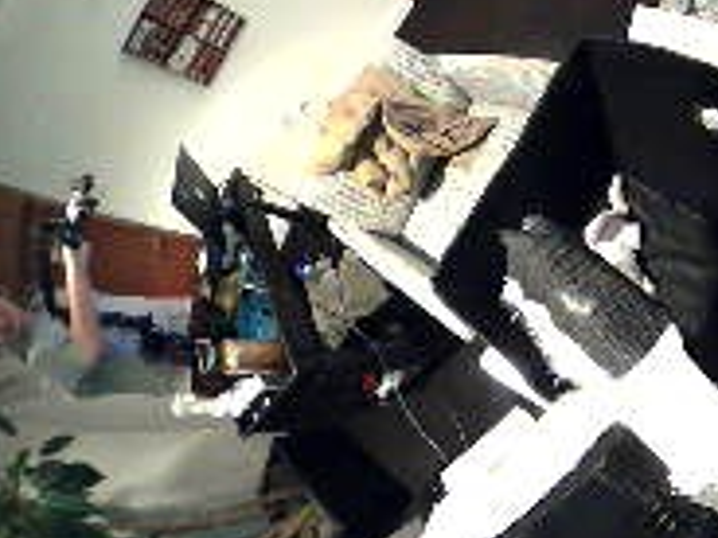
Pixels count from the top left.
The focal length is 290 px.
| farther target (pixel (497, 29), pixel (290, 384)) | pixel (497, 29) |
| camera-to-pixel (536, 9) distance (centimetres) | 122 |
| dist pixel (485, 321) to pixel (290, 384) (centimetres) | 61 |
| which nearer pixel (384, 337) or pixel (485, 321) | pixel (485, 321) |
